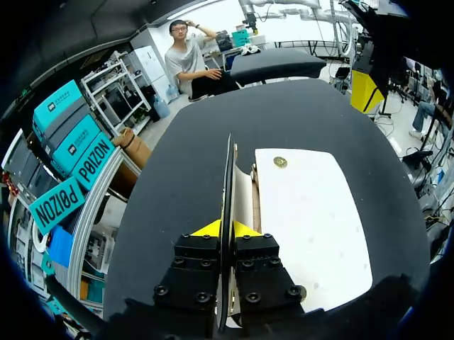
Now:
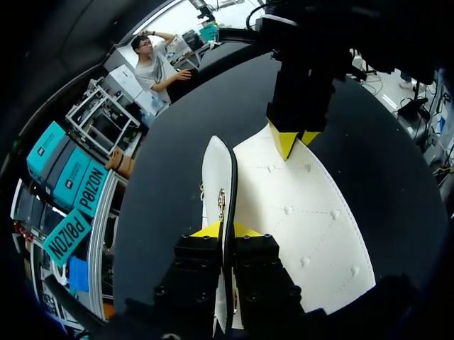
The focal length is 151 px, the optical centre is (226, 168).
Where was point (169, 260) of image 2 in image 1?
hidden
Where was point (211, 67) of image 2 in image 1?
[244, 74]
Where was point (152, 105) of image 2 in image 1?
[167, 93]
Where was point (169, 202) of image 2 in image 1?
[207, 199]
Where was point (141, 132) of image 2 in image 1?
[150, 117]
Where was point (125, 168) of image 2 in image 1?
[133, 149]
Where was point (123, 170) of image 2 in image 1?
[131, 150]
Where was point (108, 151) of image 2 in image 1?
[114, 127]
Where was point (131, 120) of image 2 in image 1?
[143, 102]
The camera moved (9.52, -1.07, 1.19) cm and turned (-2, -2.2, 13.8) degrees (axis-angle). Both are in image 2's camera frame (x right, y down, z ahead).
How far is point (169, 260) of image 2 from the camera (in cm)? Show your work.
Match in image 1: hidden, so can't triangulate
Estimated depth ≈ 19.3 cm
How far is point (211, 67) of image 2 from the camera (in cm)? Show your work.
Match in image 1: (244, 74)
Lens distortion: too large to triangulate
Estimated depth ≈ 79.3 cm
